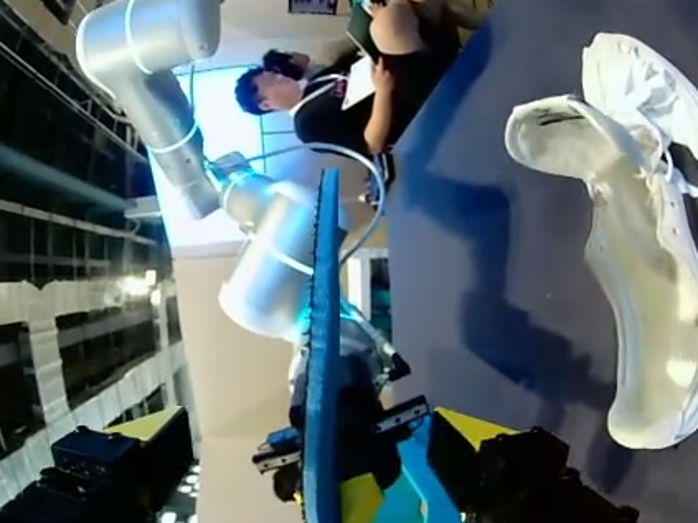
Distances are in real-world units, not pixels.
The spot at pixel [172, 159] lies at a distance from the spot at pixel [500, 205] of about 46.8 cm.
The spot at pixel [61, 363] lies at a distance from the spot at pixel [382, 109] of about 547.8 cm.
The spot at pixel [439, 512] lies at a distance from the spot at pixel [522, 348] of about 23.1 cm.
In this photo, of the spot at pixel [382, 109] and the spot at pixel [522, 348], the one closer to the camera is the spot at pixel [522, 348].
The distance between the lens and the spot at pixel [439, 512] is 33.7 cm.
